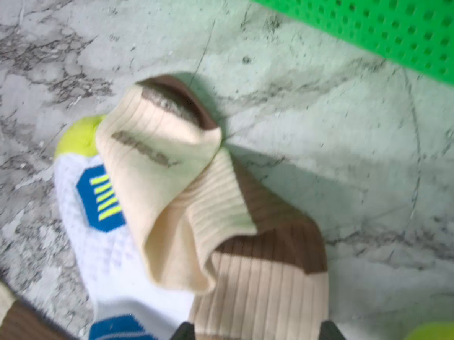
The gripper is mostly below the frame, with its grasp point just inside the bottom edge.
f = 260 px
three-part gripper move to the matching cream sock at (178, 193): Left by 5 cm, up by 2 cm, forward by 7 cm.
